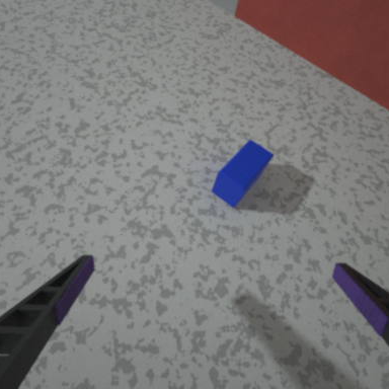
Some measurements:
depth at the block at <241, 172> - 0.174 m.
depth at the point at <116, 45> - 0.279 m.
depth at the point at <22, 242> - 0.162 m.
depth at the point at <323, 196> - 0.209 m.
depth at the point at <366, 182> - 0.222 m.
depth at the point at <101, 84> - 0.245 m.
